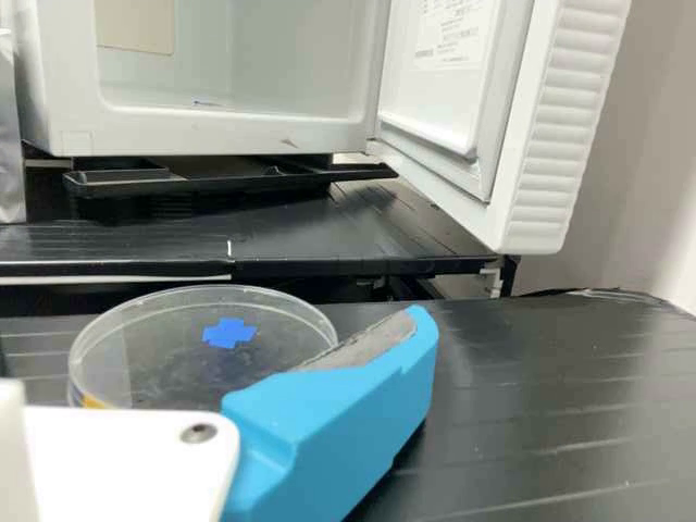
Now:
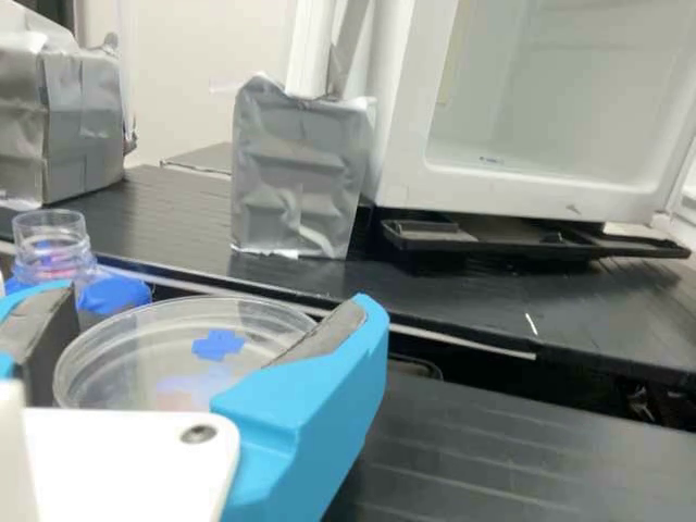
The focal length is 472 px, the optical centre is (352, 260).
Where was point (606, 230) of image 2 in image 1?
[332, 161]
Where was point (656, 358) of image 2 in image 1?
[337, 255]
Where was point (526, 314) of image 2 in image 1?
[228, 241]
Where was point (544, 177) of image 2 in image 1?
[251, 114]
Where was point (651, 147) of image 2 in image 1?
[352, 80]
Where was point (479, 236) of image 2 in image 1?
[191, 177]
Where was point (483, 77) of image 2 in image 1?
[205, 25]
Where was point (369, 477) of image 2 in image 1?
out of view
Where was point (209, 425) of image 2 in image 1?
on the gripper
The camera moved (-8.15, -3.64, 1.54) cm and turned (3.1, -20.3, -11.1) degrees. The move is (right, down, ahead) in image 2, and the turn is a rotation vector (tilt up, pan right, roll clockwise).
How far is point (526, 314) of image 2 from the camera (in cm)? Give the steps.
Match in image 1: (228, 241)
Lens distortion: small
Corrected for the turn = (228, 241) rotated by (-3.1, 20.3, 11.1) degrees = (401, 260)
Parallax in x = 401 - 526 = -125 px
Pixels from centre = 401 - 352 = 49 px
Depth = (focal length * move right - pixels from centre * move ahead) / parallax = (472 * (-8.15) - 49 * 1.54) / (-125) = (-3846.8 - 75.46) / (-125) = -3922.26 / (-125) = 31.4 cm
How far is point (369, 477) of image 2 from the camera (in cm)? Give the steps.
Match in image 1: out of view, so can't triangulate
Estimated depth ~ 16.2 cm
